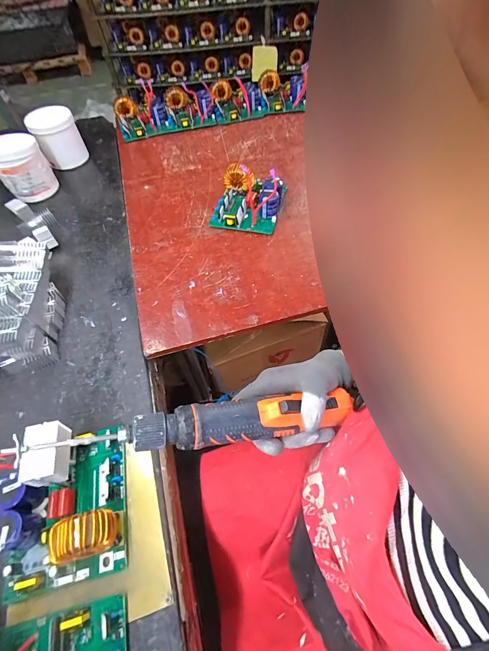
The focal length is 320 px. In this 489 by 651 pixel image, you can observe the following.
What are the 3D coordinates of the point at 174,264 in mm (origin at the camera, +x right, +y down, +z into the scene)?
(-121, -106, 549)

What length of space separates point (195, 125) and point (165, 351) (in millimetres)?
679

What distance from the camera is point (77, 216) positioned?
659 millimetres

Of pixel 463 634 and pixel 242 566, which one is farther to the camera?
pixel 242 566

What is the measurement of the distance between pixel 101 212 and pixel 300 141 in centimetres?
49.3

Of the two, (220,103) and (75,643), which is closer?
(75,643)

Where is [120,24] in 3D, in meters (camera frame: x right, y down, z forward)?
(-0.517, -1.254, 1.321)

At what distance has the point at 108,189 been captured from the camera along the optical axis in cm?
70.0

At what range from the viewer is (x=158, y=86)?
130.0 centimetres

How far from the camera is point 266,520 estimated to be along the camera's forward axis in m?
0.463

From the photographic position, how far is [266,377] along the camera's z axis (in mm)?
340

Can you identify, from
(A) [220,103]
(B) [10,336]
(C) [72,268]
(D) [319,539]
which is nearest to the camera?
(D) [319,539]

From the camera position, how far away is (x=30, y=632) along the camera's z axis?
0.979ft

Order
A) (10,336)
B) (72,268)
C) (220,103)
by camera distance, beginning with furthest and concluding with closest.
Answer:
(220,103), (72,268), (10,336)

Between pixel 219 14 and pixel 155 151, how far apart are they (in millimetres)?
868

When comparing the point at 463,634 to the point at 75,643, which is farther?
the point at 75,643

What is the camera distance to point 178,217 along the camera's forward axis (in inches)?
24.41

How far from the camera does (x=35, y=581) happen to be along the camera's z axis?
0.306 meters

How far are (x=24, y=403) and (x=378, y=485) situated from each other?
0.444m

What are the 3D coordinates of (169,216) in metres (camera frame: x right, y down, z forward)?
(-0.146, -0.213, 0.620)

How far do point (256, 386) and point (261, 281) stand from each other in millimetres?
225

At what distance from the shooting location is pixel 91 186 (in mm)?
709

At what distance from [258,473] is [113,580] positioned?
230mm
